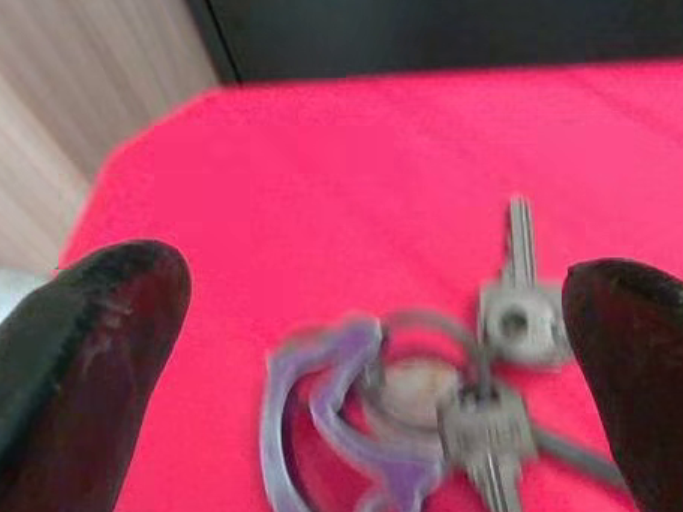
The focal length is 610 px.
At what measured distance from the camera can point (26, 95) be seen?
383 mm

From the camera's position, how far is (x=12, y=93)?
381mm

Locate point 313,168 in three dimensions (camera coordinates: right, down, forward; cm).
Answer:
(-1.0, -3.1, 21.5)

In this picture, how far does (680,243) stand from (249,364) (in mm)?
126

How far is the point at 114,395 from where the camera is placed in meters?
0.072

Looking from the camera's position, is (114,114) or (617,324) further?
(114,114)

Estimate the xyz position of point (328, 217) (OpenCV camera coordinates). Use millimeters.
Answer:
(-4, -13, 201)

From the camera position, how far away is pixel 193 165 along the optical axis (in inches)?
9.04

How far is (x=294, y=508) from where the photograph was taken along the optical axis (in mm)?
147

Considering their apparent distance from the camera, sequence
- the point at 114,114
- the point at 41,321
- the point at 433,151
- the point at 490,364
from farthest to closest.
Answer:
the point at 114,114
the point at 433,151
the point at 490,364
the point at 41,321

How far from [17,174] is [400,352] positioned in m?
0.442

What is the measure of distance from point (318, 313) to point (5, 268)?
804mm

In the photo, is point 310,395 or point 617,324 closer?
point 617,324

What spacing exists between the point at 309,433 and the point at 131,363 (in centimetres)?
9.0

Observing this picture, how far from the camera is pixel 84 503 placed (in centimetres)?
6.7

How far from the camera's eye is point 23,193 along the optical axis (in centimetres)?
53.0

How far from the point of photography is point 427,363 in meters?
0.162
